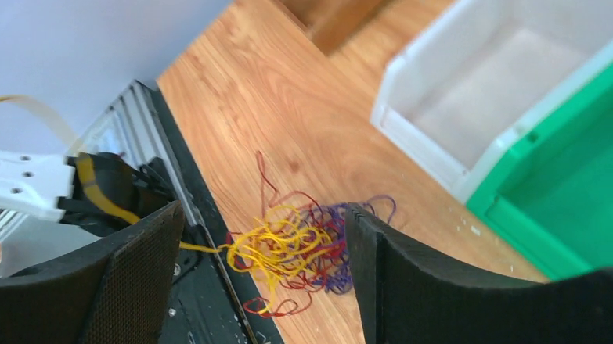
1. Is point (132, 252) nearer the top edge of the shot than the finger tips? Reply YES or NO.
NO.
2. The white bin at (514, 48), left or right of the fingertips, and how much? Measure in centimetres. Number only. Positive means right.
23.4
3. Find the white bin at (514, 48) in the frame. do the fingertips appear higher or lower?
Lower.
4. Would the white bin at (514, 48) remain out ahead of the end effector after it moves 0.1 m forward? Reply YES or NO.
YES.
